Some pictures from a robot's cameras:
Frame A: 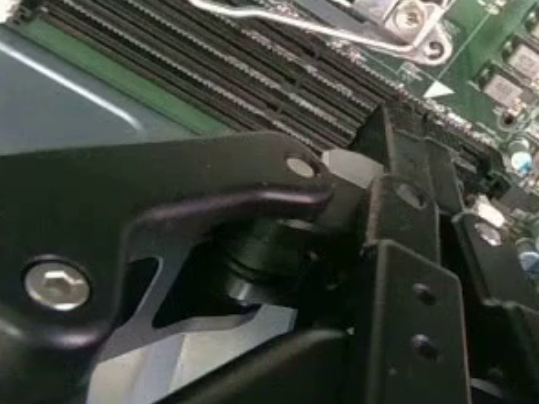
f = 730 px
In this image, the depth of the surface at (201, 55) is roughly 20.8 cm.
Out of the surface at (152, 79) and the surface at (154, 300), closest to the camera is the surface at (154, 300).
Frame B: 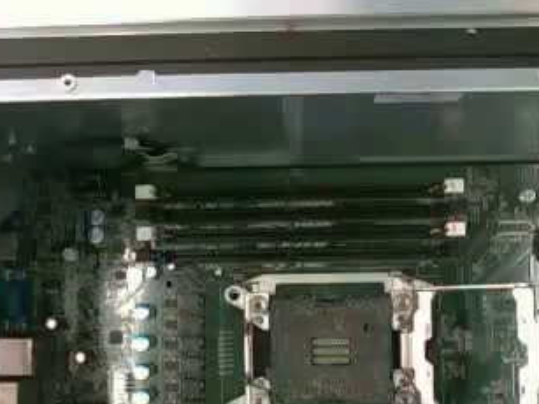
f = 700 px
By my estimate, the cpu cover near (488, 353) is 33.2 cm from the camera.
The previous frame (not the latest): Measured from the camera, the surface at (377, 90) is 20.6 cm away.
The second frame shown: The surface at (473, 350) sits 33.3 cm from the camera.
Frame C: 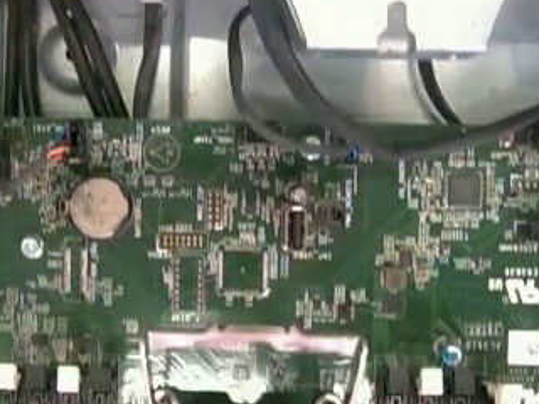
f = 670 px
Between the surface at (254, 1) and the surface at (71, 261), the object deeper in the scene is the surface at (71, 261).
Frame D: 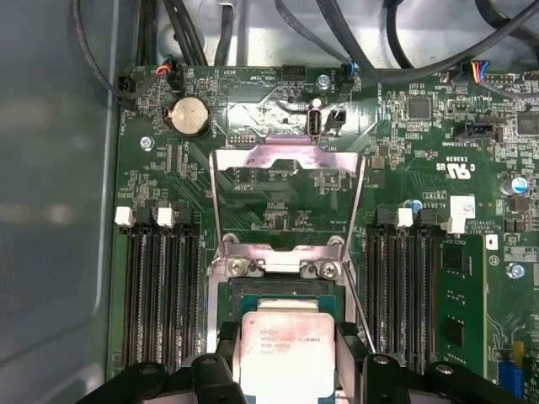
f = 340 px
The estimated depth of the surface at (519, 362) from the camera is 16.0 cm.
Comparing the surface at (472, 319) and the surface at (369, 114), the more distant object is the surface at (369, 114).
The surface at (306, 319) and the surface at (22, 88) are 14.5 cm apart.
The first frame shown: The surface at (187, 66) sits 21.3 cm from the camera.
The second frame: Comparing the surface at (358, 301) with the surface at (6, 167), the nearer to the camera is the surface at (6, 167).
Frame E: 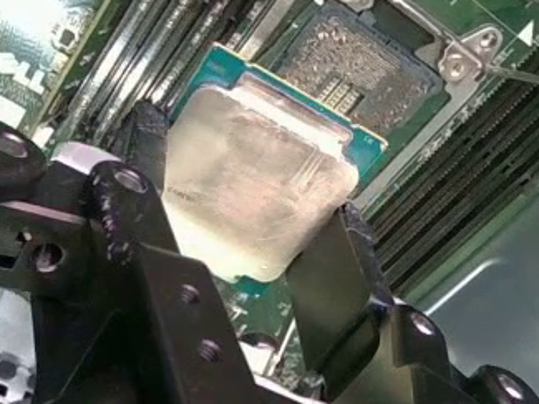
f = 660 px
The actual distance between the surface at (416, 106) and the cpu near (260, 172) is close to 10.9 cm.
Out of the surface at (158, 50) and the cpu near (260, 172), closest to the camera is the cpu near (260, 172).
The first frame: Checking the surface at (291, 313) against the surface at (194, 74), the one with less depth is the surface at (291, 313).
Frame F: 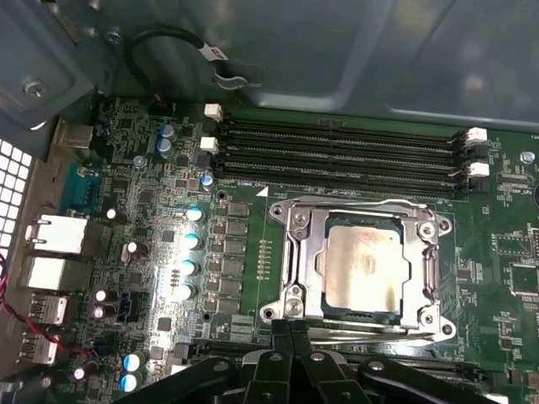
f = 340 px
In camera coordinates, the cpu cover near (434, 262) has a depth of 17.9 cm.
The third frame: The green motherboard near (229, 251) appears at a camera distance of 22.7 cm.
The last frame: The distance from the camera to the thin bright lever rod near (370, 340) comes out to 17.2 cm.
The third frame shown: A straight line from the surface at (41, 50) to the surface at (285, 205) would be 10.5 cm long.
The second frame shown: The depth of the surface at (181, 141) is 31.7 cm.
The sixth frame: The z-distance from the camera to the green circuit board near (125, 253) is 17.8 cm.
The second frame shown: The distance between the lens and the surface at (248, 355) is 33.1 cm.
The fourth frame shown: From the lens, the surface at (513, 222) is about 17.2 cm away.
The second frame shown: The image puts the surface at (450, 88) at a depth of 20.0 cm.
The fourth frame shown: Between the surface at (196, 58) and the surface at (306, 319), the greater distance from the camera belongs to the surface at (196, 58).
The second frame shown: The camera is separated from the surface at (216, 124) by 28.1 cm.
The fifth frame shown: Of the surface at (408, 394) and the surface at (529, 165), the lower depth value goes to the surface at (408, 394).
